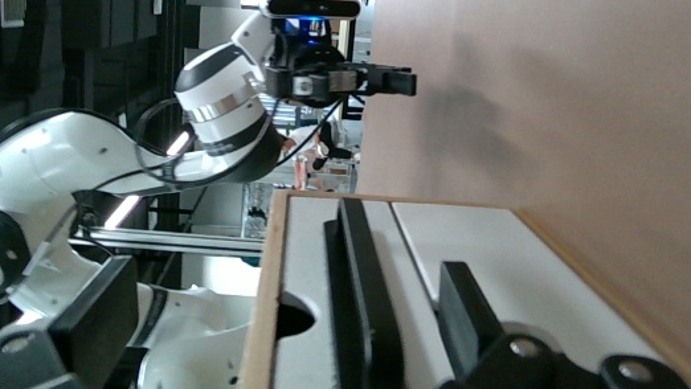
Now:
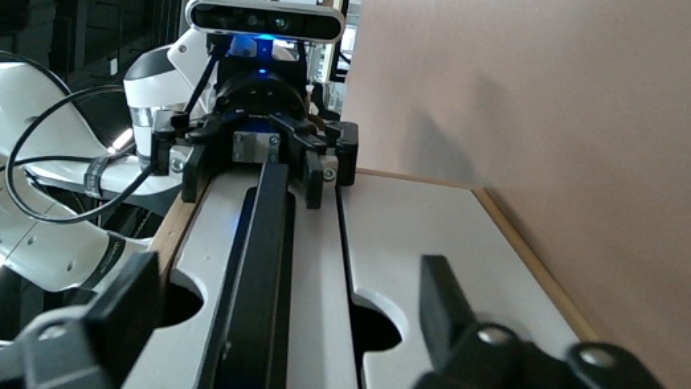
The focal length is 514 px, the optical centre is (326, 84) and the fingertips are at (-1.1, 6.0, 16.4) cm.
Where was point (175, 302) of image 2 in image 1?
[288, 319]
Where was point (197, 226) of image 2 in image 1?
[292, 254]
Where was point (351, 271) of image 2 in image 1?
[425, 283]
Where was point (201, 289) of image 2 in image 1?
[311, 306]
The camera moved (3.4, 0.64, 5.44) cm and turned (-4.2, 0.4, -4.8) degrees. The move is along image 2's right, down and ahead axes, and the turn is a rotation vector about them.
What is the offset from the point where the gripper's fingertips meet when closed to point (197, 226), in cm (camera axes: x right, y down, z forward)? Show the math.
Match in image 1: (292, 254)
Lens distortion: small
With the camera's turn undone = (292, 254) rotated by (4.2, -0.4, 4.8) degrees = (277, 210)
Shift in x = 277 - 197 = 80 px
Pixels from centre = 277 - 326 = -49 px
Depth = (focal length * move right - pixels from centre * move ahead) / shift = (514 * 3.4 - (-49) * 5.44) / 80 = (1747.6 - (-266.56)) / 80 = 2014.16 / 80 = 25.2 cm
Right of the camera = (x - centre x) * depth / focal length = (197 - 326) * 25.2 / 514 = -6.3 cm
Down from the camera = (y - centre y) * depth / focal length = (226 - 84) * 25.2 / 514 = 7.0 cm
Offset = (right, down, depth) - fingertips = (-6.3, 7.0, 25.2) - (-1.1, 6.0, 16.4) = (-5.2, 1.0, 8.8) cm
Between the fingers? no
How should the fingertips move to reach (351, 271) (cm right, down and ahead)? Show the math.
Match in image 1: (425, 283)
Lens distortion: small
With the camera's turn undone = (425, 283) rotated by (4.2, -0.4, 4.8) degrees = (404, 248)
Shift in x = 404 - 351 = 53 px
Pixels from centre = 404 - 326 = 78 px
Depth = (focal length * move right - pixels from centre * move ahead) / shift = (514 * 3.4 - 78 * 5.44) / 53 = (1747.6 - 424.32) / 53 = 1323.28 / 53 = 25.0 cm
Right of the camera = (x - centre x) * depth / focal length = (351 - 326) * 25.0 / 514 = 1.2 cm
Down from the camera = (y - centre y) * depth / focal length = (271 - 84) * 25.0 / 514 = 9.1 cm
Offset = (right, down, depth) - fingertips = (1.2, 9.1, 25.0) - (-1.1, 6.0, 16.4) = (2.3, 3.1, 8.6) cm
Between the fingers? no
